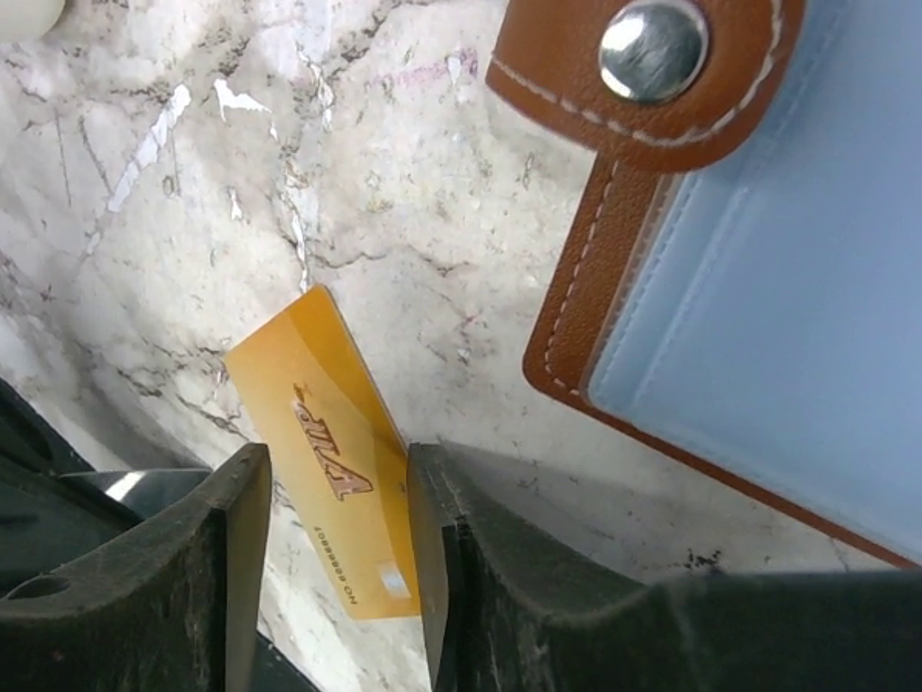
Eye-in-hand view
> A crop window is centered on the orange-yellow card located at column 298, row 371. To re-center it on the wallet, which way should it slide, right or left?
right
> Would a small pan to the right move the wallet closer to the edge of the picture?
no
